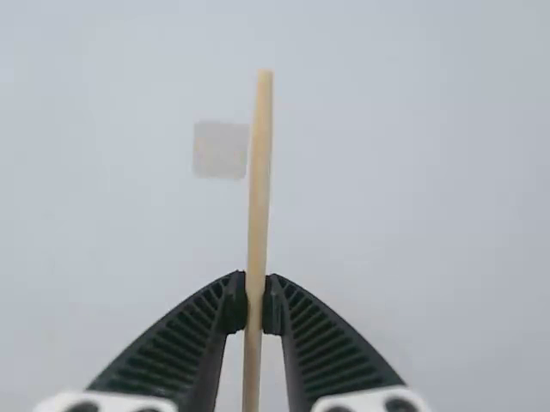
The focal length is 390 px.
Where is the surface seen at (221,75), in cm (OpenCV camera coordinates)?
(-5.0, -12.9, 39.4)

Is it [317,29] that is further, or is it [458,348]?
[458,348]

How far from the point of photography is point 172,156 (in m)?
0.406

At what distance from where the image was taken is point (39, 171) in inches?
16.21

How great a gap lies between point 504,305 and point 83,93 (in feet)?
1.692

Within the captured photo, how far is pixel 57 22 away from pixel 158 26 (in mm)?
102

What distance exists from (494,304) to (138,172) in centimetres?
42.5

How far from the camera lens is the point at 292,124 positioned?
0.408 meters

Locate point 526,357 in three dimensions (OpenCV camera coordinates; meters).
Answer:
(0.306, 0.186, 0.466)

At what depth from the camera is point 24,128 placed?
408mm

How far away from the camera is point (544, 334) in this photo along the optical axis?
458 mm

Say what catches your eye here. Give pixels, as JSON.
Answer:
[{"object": "single chopstick", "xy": [259, 172]}]

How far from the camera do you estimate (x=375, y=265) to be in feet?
1.461

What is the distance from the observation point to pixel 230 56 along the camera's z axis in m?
0.392

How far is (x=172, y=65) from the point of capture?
1.288ft

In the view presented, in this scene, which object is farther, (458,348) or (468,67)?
(458,348)

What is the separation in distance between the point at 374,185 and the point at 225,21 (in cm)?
23.0
